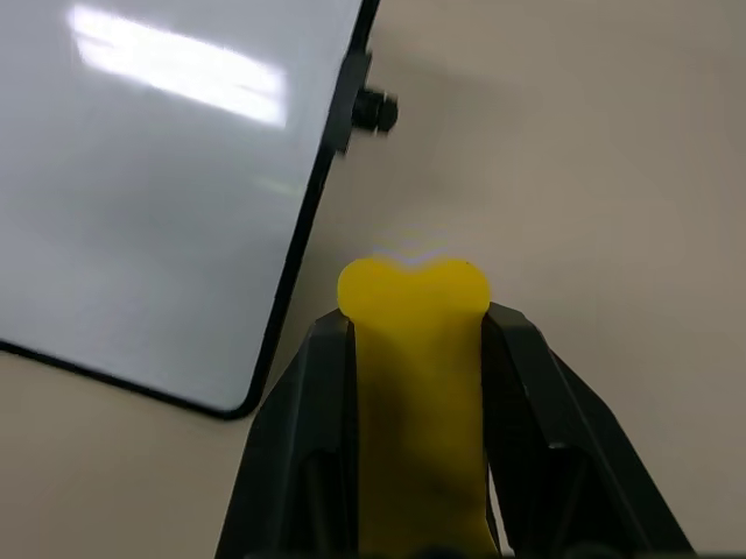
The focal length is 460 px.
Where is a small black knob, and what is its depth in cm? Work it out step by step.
Pixel: (375, 111)
Edges: (353, 106), (398, 116)
Apparent size = √((398 - 353)² + (116 - 106)²) = 46 px
Actual size ≈ 1.6 cm
Distance from the camera = focal length × actual size / apparent size = 460 × 1.6 / 46 = 16.0 cm
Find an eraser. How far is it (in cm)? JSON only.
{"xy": [417, 386], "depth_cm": 8.8}
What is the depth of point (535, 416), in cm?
6.4
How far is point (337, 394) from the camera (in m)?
0.07
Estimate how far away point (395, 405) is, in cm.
8.8
